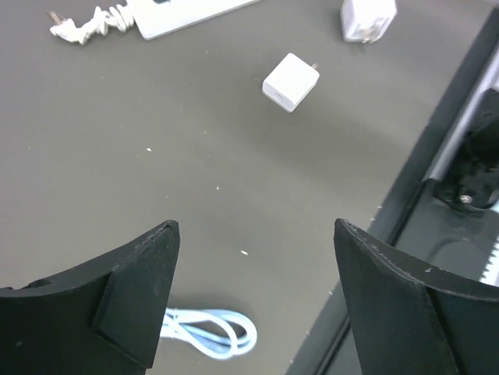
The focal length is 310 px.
How far ahead of the fingertips is the cube charger, measured along the gripper's pointing direction?
Roughly 29.1 cm.

How far must the jaws travel forward to reach the level of the power strip?
The power strip is 38.8 cm ahead.

To grab the power strip, do I steer left or right?
Left!

